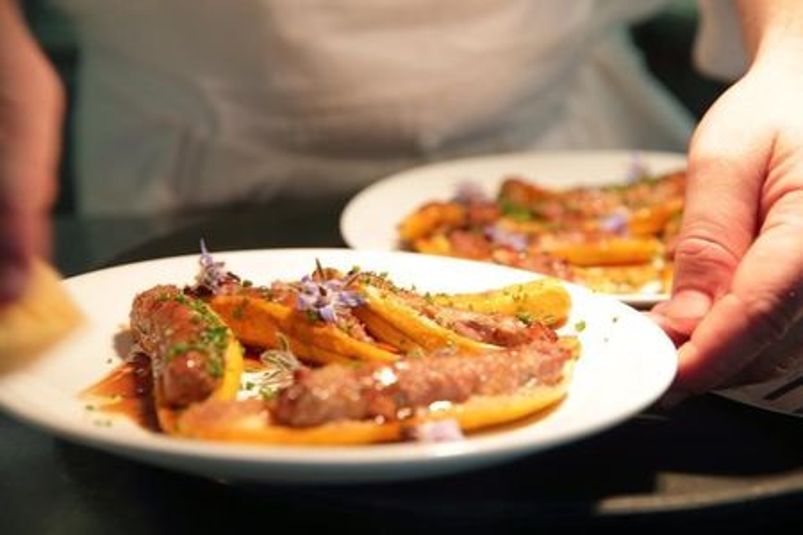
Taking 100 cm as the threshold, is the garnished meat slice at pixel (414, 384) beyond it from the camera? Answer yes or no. No
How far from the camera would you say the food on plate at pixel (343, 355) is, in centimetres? 69.0
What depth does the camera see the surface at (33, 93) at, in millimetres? 495
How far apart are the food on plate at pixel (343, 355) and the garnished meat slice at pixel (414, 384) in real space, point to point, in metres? 0.067
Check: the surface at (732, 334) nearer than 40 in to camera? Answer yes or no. Yes
